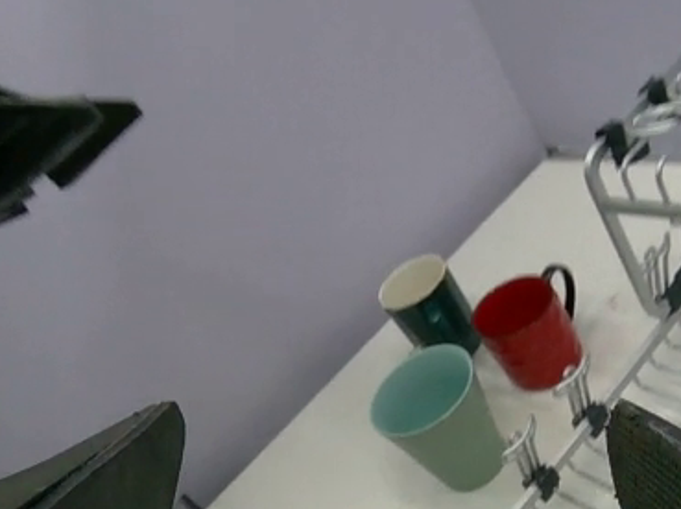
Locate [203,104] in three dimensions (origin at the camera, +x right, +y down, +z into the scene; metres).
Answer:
(-0.157, -0.173, 0.872)

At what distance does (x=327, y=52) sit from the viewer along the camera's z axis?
3.076 feet

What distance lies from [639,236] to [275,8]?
1.663ft

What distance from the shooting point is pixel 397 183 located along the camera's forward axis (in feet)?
3.315

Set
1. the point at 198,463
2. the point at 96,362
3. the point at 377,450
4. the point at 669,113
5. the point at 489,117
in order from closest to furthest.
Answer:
the point at 669,113, the point at 377,450, the point at 96,362, the point at 198,463, the point at 489,117

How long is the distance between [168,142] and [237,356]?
0.274 m

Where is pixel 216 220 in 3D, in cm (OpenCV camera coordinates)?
(-14.8, -4.0, 89.5)

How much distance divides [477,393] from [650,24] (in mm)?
500

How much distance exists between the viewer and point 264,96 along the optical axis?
0.905 meters

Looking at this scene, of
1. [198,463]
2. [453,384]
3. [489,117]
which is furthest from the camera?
[489,117]

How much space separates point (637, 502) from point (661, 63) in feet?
2.781

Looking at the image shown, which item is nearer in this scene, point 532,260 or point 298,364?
point 532,260

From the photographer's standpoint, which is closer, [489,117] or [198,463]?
[198,463]

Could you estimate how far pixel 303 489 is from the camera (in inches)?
31.68

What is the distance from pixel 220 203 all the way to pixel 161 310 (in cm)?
14.6

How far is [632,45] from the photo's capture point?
0.865 meters

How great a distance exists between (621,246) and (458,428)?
204mm

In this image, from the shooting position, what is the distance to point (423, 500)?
0.686m

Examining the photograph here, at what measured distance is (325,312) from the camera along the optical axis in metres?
0.981

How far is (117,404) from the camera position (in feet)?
2.835

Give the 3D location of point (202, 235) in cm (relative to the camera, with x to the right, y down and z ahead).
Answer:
(-16.4, -2.2, 88.8)

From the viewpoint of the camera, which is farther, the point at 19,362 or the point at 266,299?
the point at 266,299

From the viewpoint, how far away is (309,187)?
0.947m
